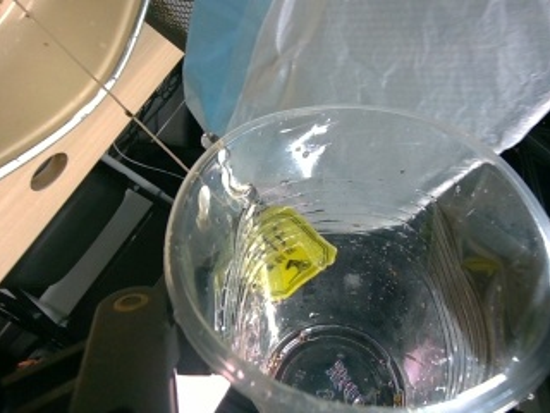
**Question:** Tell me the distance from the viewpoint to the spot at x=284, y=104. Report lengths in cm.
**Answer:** 17.2cm

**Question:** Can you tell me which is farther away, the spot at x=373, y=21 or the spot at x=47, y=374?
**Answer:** The spot at x=373, y=21

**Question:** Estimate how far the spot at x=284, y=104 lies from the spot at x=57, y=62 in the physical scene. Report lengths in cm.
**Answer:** 8.8cm

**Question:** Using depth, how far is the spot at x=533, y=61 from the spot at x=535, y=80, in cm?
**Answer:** 0.7cm

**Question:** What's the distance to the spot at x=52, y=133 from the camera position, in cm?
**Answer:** 12.8cm

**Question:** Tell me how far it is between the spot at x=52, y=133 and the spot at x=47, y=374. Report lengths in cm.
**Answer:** 8.7cm

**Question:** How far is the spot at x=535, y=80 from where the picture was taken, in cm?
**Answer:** 13.4cm

